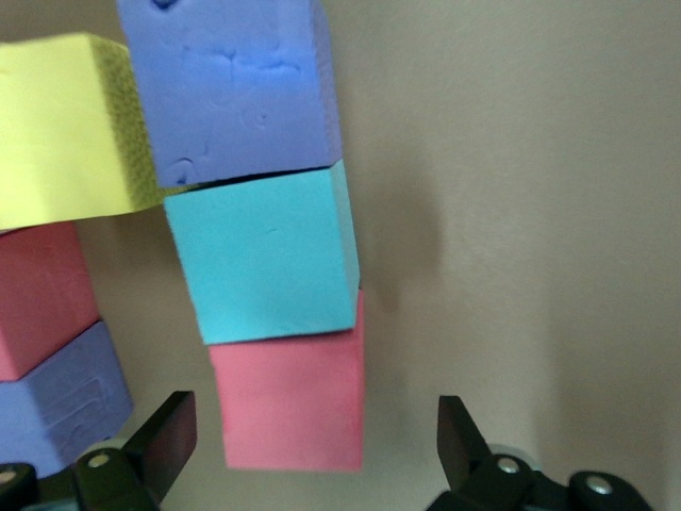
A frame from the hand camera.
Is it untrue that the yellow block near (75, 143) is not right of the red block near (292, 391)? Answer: No
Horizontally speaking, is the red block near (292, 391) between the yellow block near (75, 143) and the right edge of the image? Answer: Yes
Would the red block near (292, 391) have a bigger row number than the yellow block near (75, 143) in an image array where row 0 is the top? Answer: Yes
